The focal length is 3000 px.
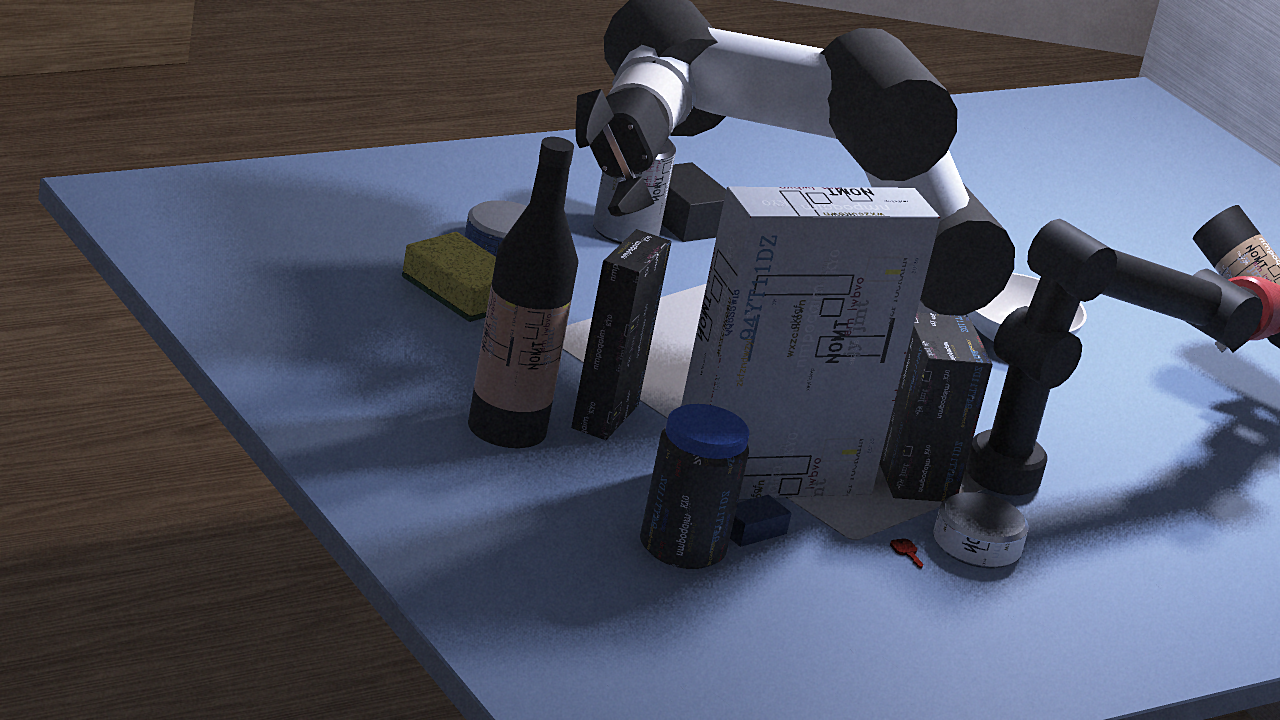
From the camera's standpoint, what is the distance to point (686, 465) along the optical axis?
2645 millimetres

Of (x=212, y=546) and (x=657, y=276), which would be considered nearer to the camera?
(x=657, y=276)

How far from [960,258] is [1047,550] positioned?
1.037 feet

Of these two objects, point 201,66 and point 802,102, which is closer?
point 802,102

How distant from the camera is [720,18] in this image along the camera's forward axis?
18.885 feet

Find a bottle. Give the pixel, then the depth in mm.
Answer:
(527, 312), 2762 mm

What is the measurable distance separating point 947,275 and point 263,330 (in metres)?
0.677

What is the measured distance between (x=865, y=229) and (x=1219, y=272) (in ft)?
1.996

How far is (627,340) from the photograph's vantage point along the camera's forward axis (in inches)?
111.30

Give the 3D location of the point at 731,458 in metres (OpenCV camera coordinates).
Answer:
(0.081, 0.087, 2.651)

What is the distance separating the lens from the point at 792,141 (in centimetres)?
357.3

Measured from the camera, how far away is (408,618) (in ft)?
8.381

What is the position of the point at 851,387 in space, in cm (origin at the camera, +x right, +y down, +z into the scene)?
(19.7, 2.6, 279.6)

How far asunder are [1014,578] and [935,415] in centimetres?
17.2

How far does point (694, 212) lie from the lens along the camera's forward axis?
128.70 inches

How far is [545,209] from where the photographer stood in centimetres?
273.6

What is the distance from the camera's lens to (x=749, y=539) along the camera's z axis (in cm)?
274.9
